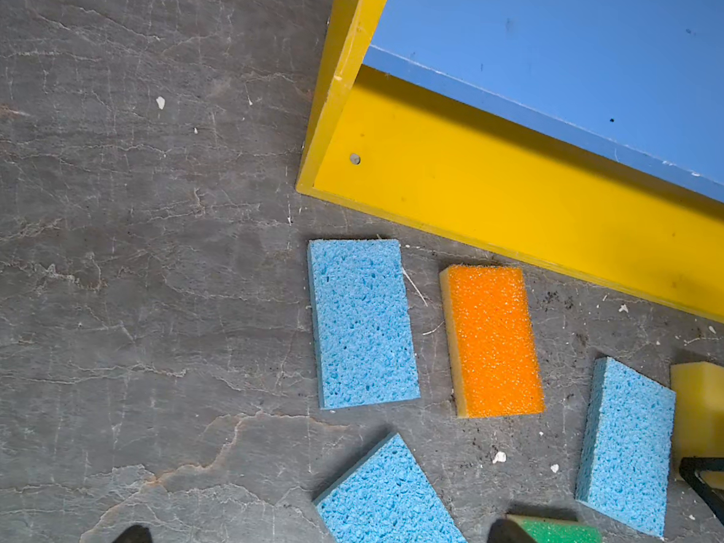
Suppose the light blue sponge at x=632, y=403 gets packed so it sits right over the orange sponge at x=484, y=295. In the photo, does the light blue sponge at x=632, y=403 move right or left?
left

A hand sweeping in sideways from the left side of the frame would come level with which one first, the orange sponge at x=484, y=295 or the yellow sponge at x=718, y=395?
the orange sponge

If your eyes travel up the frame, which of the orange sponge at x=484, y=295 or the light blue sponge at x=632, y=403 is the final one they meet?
the orange sponge

